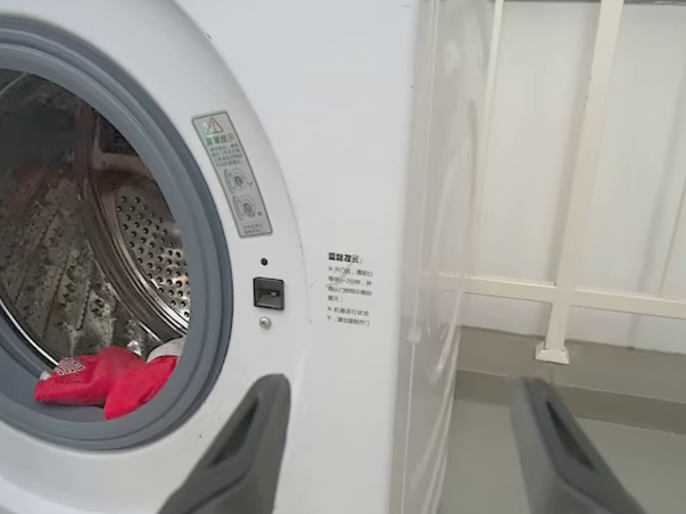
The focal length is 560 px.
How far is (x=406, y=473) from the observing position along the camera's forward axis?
0.44 meters

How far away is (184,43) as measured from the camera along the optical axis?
1.264 feet

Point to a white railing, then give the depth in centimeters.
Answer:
(600, 118), 113.7 centimeters

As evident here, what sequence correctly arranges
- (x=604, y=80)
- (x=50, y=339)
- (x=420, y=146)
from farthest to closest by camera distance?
1. (x=604, y=80)
2. (x=50, y=339)
3. (x=420, y=146)

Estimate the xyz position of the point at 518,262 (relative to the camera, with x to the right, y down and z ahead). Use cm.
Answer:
(43.0, 1.3, 136.0)

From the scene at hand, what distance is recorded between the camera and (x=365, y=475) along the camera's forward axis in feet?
1.29

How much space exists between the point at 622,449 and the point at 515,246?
53.8cm

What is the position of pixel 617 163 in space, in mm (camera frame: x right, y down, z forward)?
(620, -212, 1267)

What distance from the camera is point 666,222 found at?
1.25m

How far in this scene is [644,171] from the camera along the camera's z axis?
125.1cm

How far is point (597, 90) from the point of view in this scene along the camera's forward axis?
112.9 cm

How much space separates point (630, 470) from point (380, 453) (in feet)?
2.70

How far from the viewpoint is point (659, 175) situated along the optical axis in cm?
124.0

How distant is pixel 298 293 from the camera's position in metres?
0.40

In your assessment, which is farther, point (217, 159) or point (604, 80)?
point (604, 80)

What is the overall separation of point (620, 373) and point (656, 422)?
0.14 meters

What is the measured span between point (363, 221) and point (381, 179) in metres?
0.03

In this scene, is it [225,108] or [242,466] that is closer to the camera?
[242,466]
